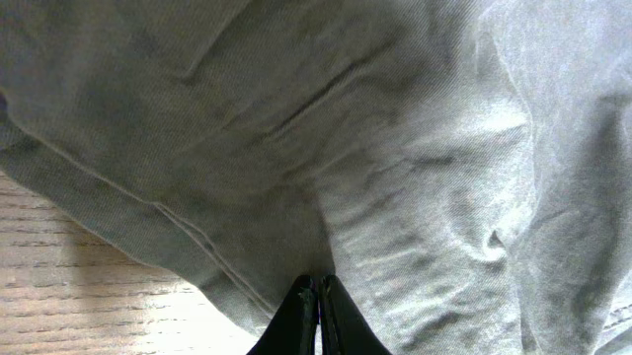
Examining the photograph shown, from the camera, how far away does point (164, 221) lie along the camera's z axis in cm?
9.3

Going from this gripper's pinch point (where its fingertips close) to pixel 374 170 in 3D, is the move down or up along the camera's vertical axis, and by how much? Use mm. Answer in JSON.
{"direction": "up", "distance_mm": 37}

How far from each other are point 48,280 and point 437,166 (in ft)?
0.403

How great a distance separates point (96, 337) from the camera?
0.304 ft

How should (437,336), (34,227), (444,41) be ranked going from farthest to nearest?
(437,336) → (444,41) → (34,227)

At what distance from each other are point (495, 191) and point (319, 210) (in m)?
0.068

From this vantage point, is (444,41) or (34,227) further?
(444,41)

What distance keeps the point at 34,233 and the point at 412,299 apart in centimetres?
12.2

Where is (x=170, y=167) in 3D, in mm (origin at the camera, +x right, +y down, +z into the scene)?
(-42, -3, 90)

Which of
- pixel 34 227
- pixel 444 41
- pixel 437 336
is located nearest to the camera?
pixel 34 227

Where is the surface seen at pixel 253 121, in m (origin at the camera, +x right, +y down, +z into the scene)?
(-0.019, -0.016, 0.093)

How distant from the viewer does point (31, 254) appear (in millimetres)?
81

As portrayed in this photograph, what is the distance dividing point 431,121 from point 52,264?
11.9 cm

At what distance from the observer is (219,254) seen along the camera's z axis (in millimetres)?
99

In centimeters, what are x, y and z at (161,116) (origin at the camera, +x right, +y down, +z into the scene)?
(-4.2, -1.6, 8.5)

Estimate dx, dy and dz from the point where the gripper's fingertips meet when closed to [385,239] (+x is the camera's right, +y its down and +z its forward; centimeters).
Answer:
(2.5, -1.2, 2.0)

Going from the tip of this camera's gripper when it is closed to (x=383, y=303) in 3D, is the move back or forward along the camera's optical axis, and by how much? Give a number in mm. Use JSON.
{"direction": "forward", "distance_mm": 25}

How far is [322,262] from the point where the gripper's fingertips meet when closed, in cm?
1.5

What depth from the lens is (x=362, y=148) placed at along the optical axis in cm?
10.6

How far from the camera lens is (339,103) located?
10.0 centimetres

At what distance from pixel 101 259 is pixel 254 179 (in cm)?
4.8

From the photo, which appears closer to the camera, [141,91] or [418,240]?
[141,91]

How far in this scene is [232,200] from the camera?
0.098m

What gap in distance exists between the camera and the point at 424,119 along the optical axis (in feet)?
0.353

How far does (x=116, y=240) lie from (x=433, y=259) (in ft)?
0.350

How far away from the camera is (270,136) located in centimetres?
9.8

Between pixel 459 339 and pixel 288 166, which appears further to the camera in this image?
pixel 459 339
